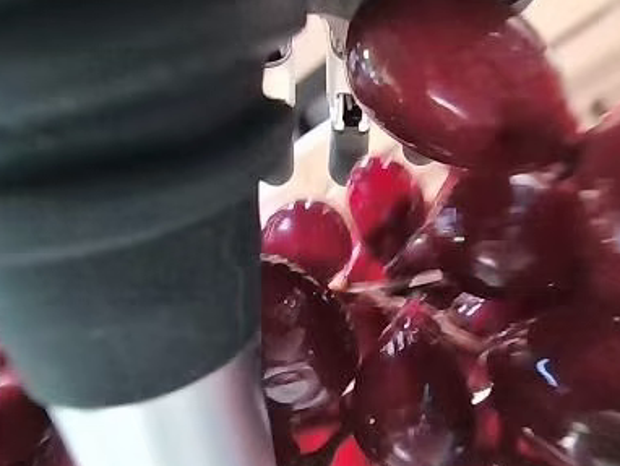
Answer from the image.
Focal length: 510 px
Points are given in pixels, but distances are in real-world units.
* **measured distance the point at (39, 362) to the point at (120, 346):** 0.01 m
* **the point at (260, 452) to the point at (148, 406) dist:** 0.02 m
* **the point at (260, 452) observed depth:** 0.07 m
* **depth to the point at (226, 236):** 0.07 m
* **depth reading for the point at (187, 268):** 0.06 m
